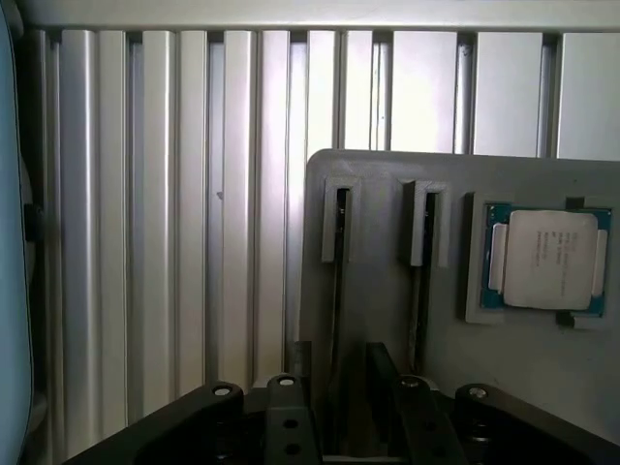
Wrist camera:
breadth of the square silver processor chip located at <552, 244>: 3.8 centimetres.
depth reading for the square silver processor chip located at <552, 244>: 16.0 centimetres.
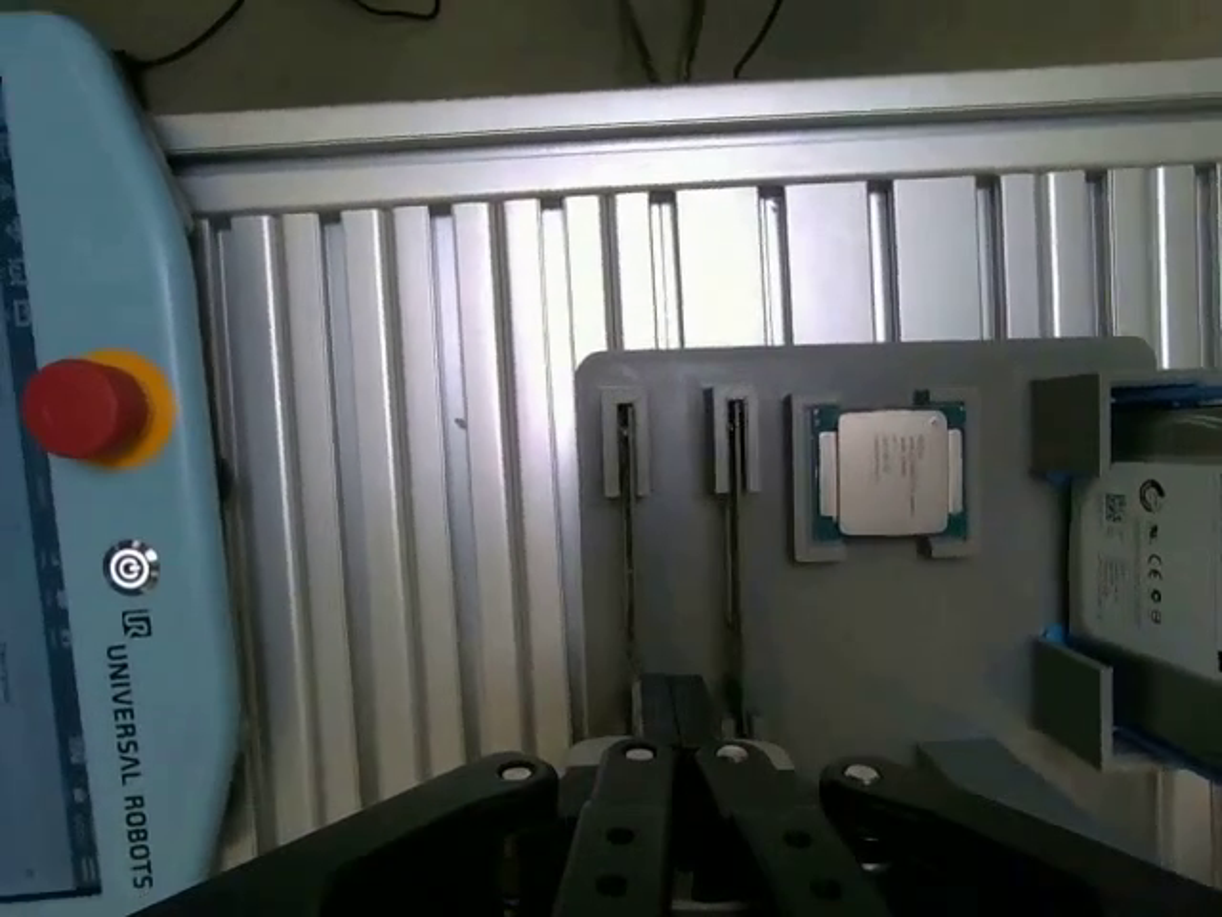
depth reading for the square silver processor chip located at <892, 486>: 25.2 centimetres.
